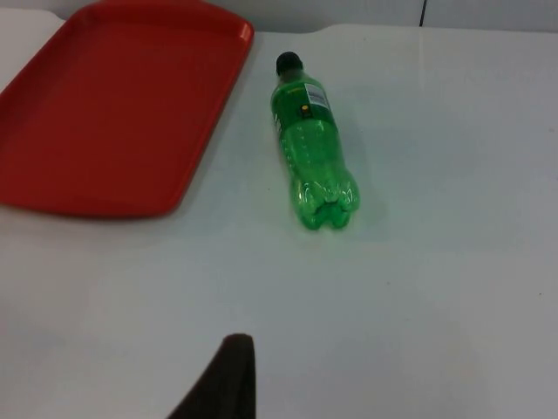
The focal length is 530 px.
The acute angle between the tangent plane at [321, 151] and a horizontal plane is 13°.
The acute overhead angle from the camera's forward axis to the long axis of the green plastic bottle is 10°.
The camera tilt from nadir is 41°.
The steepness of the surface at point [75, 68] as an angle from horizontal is 0°.
